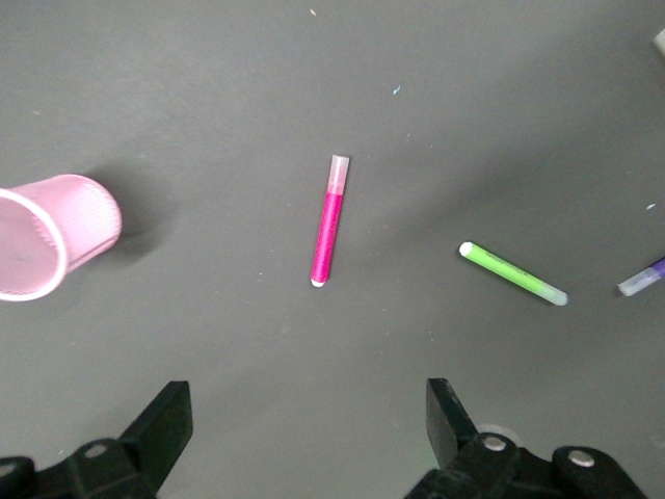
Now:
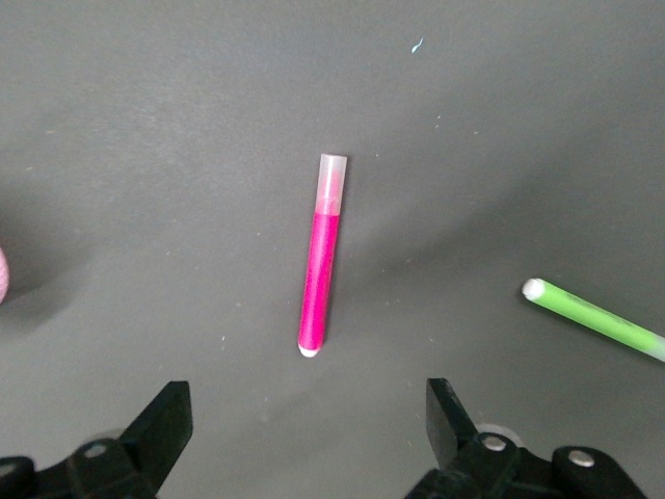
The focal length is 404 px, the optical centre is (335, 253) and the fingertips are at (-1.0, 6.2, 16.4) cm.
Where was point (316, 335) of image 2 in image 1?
[323, 272]
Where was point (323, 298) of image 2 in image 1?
[329, 248]
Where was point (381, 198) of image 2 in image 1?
[370, 186]
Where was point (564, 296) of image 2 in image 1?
[484, 254]
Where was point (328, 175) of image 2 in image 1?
[337, 169]
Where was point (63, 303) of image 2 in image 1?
[156, 244]
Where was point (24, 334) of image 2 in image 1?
[128, 264]
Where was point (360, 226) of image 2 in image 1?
[355, 202]
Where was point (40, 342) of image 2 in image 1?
[138, 271]
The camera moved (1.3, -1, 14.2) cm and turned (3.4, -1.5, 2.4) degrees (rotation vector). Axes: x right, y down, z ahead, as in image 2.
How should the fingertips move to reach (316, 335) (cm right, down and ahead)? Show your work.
Same point in image 1: (323, 272)
Lens distortion: small
With the camera's turn undone = (323, 272) rotated by (-3.4, 1.5, -2.4) degrees = (335, 296)
Parallax in y = 296 - 335 = -39 px
Pixels from centre = 296 - 253 = 43 px
Depth = (focal length · move down - pixels from centre · move ahead) / parallax = (404 · (-1) - 43 · 14.2) / (-39) = (-404 - 610.6) / (-39) = -1014.6 / (-39) = 26.0 cm
Right of the camera = (x - centre x) · depth / focal length = (316 - 335) · 26.0 / 404 = -1.2 cm
Down from the camera = (y - centre y) · depth / focal length = (335 - 253) · 26.0 / 404 = 5.3 cm
Offset = (right, down, depth) - fingertips = (-1.2, 5.3, 26.0) - (-1.0, 6.2, 16.4) = (-0.2, -0.9, 9.6) cm
Between the fingers? no
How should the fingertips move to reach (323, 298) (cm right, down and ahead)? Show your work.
Same point in image 1: (329, 248)
Lens distortion: small
With the camera's turn undone = (329, 248) rotated by (-3.4, 1.5, -2.4) degrees = (340, 272)
Parallax in y = 272 - 298 = -26 px
Pixels from centre = 272 - 253 = 19 px
Depth = (focal length · move down - pixels from centre · move ahead) / parallax = (404 · (-1) - 19 · 14.2) / (-26) = (-404 - 269.8) / (-26) = -673.8 / (-26) = 25.9 cm
Right of the camera = (x - centre x) · depth / focal length = (323 - 335) · 25.9 / 404 = -0.8 cm
Down from the camera = (y - centre y) · depth / focal length = (298 - 253) · 25.9 / 404 = 2.9 cm
Offset = (right, down, depth) - fingertips = (-0.8, 2.9, 25.9) - (-1.0, 6.2, 16.4) = (0.2, -3.3, 9.5) cm
Between the fingers? no
